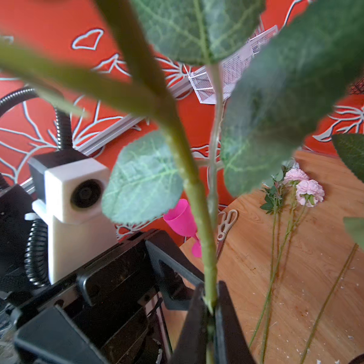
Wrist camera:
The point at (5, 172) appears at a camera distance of 23.0 inches.
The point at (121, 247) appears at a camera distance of 7.2 inches.
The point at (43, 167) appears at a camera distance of 5.7 inches.
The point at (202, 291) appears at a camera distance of 3.4 inches.
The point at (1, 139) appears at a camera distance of 22.2 inches.
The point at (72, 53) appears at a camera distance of 21.5 inches.
